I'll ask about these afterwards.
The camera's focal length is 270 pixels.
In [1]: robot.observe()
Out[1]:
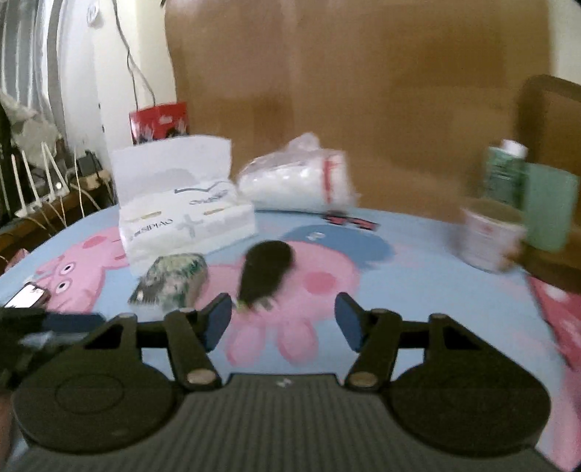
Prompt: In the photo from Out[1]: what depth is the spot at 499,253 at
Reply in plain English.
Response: The camera's distance to the spot at 499,253 comes out to 21.0 cm.

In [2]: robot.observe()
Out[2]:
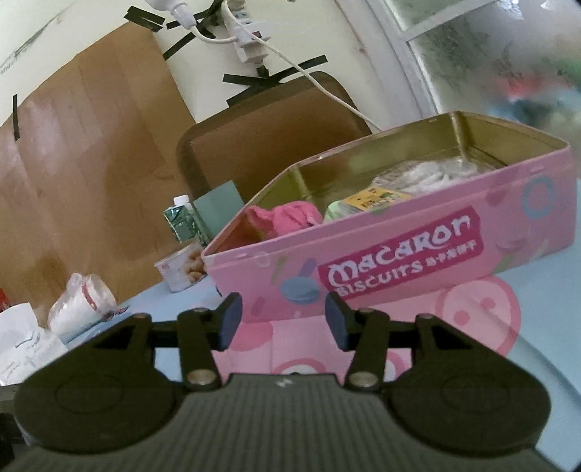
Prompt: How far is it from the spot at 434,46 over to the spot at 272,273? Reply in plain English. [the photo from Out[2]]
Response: As the crow flies, the spot at 434,46 to the spot at 272,273 is 50.8 cm.

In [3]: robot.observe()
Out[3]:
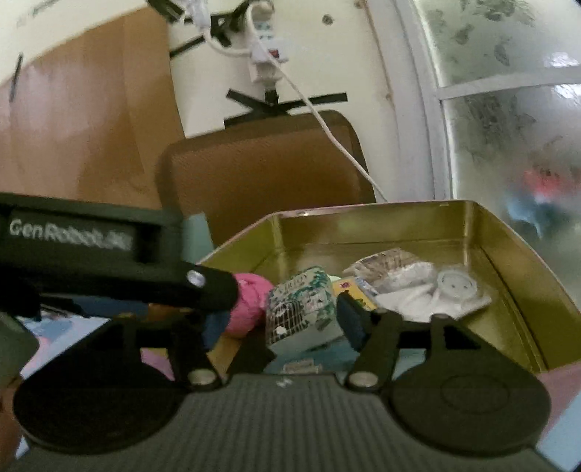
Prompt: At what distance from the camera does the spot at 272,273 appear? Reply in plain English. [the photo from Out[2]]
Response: Measured from the camera, the spot at 272,273 is 18.5 cm away.

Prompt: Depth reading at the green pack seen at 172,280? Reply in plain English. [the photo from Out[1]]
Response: The depth of the green pack seen at 172,280 is 21.9 cm.

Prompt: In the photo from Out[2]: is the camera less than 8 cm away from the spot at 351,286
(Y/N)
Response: N.

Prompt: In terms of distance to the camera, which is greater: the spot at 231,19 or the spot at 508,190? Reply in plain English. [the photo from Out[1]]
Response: Depth comparison of the spot at 231,19 and the spot at 508,190: the farther is the spot at 231,19.

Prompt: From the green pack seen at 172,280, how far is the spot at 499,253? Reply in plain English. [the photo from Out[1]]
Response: The green pack seen at 172,280 and the spot at 499,253 are 30.8 cm apart.

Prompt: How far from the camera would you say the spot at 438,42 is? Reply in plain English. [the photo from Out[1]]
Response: From the lens, the spot at 438,42 is about 25.8 cm away.

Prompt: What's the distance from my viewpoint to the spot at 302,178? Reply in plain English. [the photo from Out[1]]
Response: From the lens, the spot at 302,178 is about 34.4 cm away.

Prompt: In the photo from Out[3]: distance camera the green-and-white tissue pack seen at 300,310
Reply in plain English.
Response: The camera sees the green-and-white tissue pack seen at 300,310 at a depth of 18.2 cm.

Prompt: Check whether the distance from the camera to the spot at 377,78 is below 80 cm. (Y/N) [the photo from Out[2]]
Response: Y.

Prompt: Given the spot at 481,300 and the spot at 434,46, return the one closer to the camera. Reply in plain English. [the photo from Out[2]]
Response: Out of the spot at 481,300 and the spot at 434,46, closest to the camera is the spot at 481,300.

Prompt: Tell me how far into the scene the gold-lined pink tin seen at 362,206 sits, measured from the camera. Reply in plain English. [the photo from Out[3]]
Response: In camera coordinates, the gold-lined pink tin seen at 362,206 has a depth of 36.4 cm.

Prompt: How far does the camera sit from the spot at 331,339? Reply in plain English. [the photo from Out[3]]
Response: The spot at 331,339 sits 16.7 cm from the camera.

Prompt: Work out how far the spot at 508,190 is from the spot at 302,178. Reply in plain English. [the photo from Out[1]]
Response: The Euclidean distance from the spot at 508,190 to the spot at 302,178 measures 26.7 cm.

